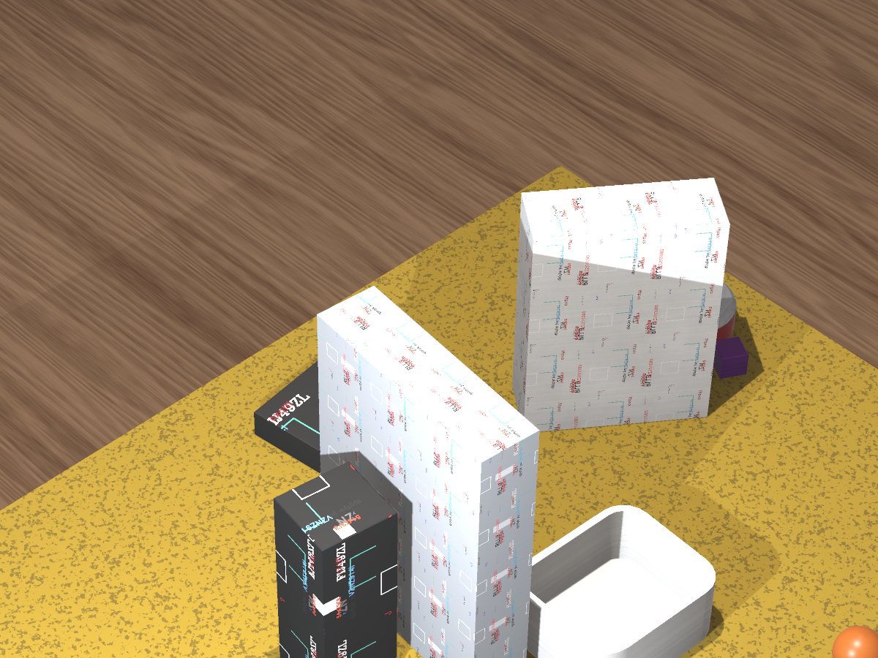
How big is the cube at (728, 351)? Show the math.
Physical span ~ 3.4 cm
Edge pixels: (726, 338), (733, 376)
Span in pixels = sqrt((733 - 726)**2 + (376 - 338)**2) = 39 px
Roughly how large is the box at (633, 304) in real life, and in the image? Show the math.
Physical span ~ 17.1 cm
Edge pixels: (517, 299), (719, 308)
Span in pixels = sqrt((719 - 517)**2 + (308 - 299)**2) = 202 px
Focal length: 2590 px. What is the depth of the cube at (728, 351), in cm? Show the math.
Depth = focal length * physical span / span in pixels = 2590 * 3.4 / 39 = 225.8 cm
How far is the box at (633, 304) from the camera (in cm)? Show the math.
Depth = focal length * physical span / span in pixels = 2590 * 17.1 / 202 = 219.3 cm
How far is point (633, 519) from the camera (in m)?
2.110
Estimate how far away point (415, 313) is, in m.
2.369
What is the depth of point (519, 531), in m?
1.930
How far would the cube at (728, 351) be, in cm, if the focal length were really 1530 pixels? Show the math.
Depth = focal length * physical span / span in pixels = 1530 * 3.4 / 39 = 133.4 cm
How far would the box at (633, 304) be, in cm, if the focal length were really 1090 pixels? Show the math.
Depth = focal length * physical span / span in pixels = 1090 * 17.1 / 202 = 92.3 cm
